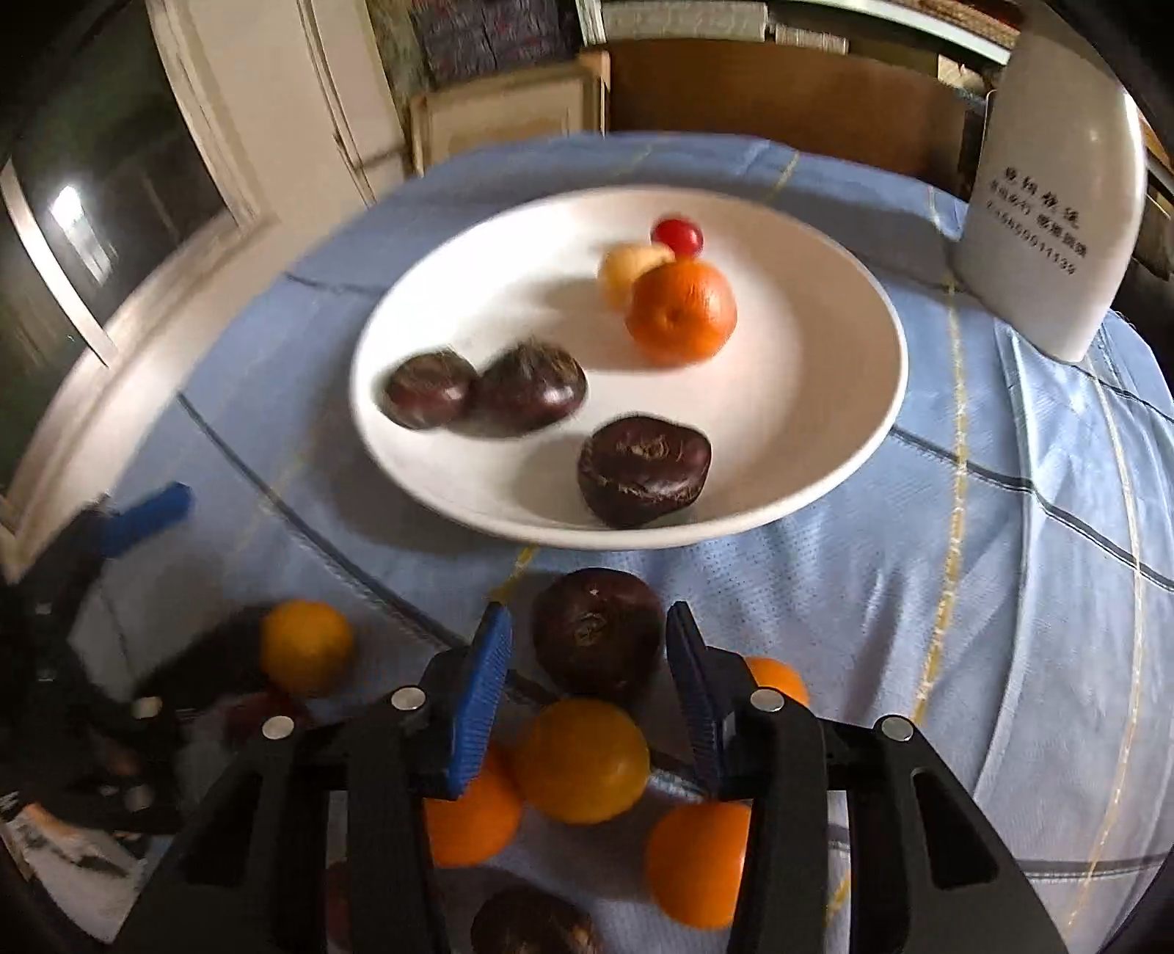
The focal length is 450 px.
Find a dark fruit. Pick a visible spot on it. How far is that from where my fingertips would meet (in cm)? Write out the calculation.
Where the fingertips would meet: at (594, 624), depth ≈ 12.9 cm
Dark fruit: at (642, 468), depth ≈ 14.0 cm
Forward = object depth − fingertip depth = 14.0 − 12.9 = 1.1 cm
Right of the fingertips ≈ 1.5 cm
Down from the fingertips ≈ -4.6 cm
Distance = √(forward² + right² + down²) = √(1.1² + 1.5² + (-4.6)²) = 5.0 cm
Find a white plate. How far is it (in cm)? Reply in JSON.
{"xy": [805, 389], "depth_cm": 17.8}
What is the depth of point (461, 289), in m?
0.24
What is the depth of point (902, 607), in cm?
13.3
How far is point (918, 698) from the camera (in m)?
0.12
